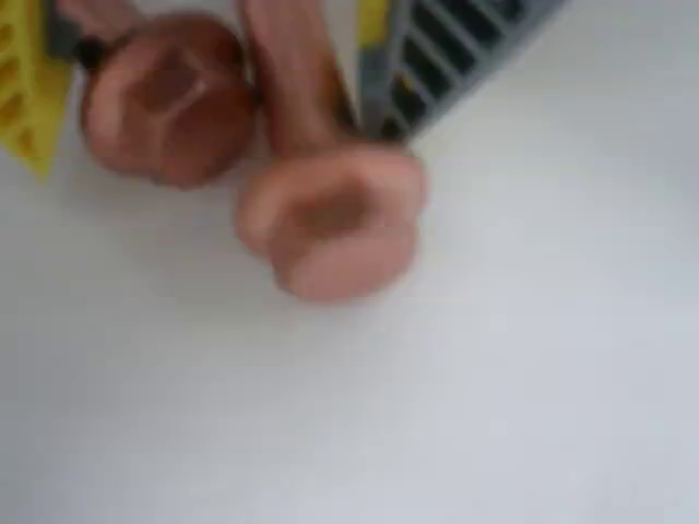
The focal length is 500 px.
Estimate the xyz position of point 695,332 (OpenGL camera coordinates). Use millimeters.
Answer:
(103, -22, -144)

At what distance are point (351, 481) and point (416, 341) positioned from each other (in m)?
0.047

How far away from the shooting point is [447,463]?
0.147 metres

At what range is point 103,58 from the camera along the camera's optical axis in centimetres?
9.9

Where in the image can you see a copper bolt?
(327,218)

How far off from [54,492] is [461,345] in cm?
12.0

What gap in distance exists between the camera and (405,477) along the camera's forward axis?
147 millimetres

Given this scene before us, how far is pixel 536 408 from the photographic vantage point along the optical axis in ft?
0.476

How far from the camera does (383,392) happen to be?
0.139 metres

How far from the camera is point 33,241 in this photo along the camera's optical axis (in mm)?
118

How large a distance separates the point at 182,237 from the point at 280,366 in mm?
43

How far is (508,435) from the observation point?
14.6 centimetres

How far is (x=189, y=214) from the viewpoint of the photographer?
121mm

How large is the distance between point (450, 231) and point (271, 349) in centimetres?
5.7

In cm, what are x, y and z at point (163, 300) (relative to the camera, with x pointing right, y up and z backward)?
(-4.4, -1.1, -12.5)
